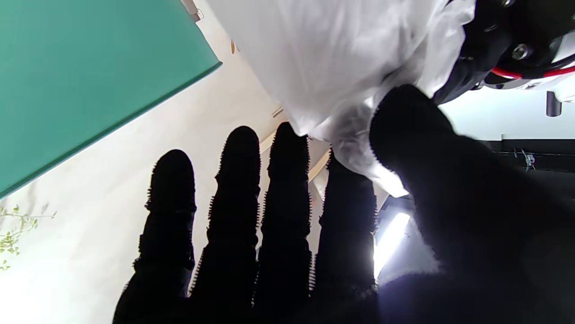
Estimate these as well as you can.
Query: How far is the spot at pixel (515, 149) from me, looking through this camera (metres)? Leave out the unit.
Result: 2.609
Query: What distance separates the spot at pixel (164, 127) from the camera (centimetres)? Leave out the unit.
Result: 60.4
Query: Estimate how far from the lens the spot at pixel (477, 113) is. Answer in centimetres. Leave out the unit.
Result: 253.1
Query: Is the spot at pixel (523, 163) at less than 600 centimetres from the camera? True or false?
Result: True
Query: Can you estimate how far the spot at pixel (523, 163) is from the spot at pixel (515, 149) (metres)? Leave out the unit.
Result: 0.177
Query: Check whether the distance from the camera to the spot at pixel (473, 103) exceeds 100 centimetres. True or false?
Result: True
